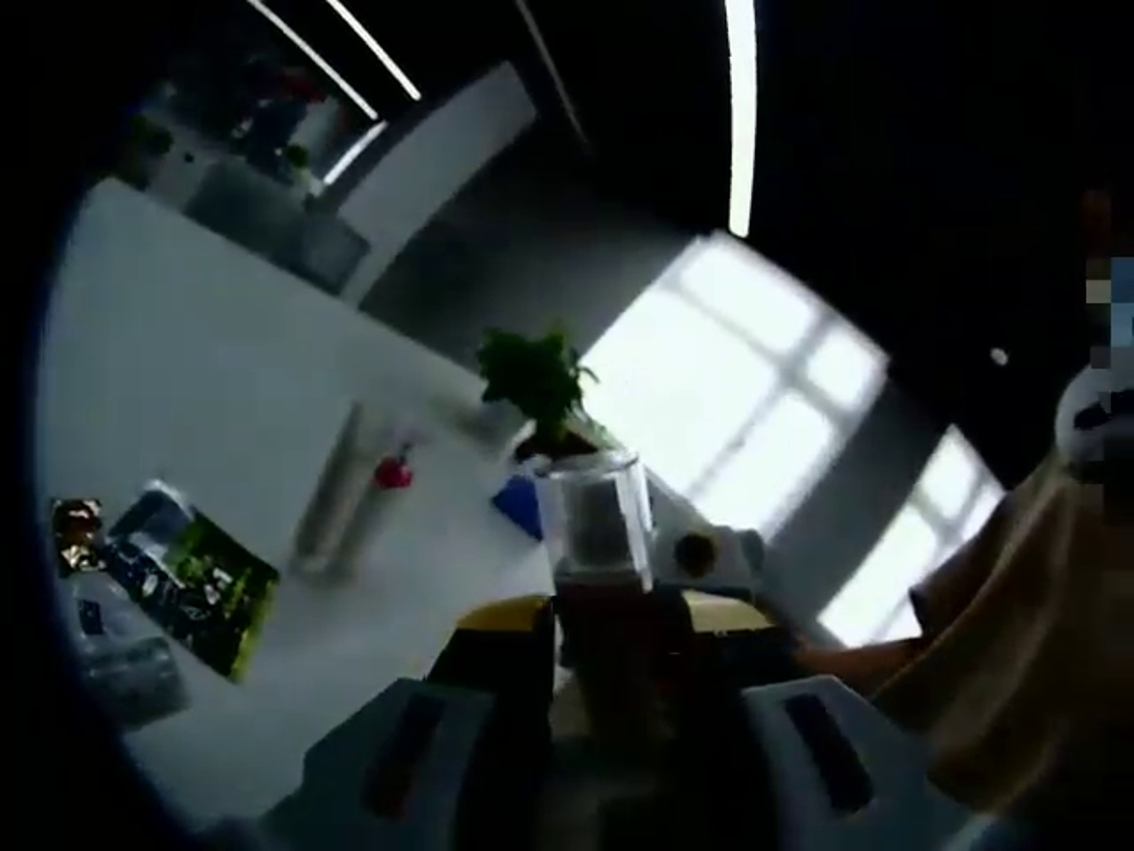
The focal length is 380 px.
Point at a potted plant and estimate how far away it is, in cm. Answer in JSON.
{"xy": [534, 376], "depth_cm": 101.7}
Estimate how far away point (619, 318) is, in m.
2.53
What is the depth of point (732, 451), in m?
2.31
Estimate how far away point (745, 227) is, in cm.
213.2
